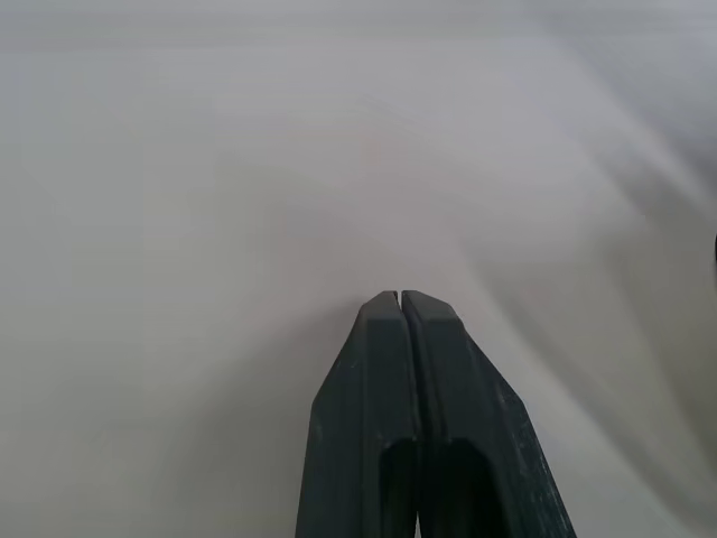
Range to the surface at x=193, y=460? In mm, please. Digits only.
83
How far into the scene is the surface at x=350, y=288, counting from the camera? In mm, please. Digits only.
113
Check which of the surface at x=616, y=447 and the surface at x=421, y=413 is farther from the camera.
surface at x=616, y=447
